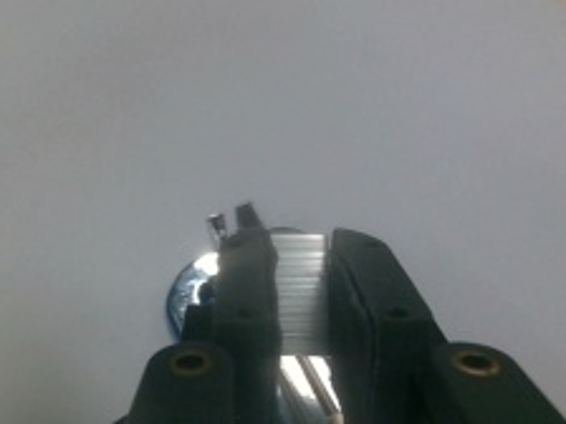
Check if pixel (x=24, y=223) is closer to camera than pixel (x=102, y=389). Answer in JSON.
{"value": false}
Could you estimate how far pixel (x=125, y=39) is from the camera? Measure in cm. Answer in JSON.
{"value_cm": 28.0}
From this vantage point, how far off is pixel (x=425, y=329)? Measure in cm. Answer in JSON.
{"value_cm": 7.5}
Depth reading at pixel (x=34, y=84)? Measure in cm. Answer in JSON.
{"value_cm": 26.2}
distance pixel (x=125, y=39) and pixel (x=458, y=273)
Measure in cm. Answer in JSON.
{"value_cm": 19.9}
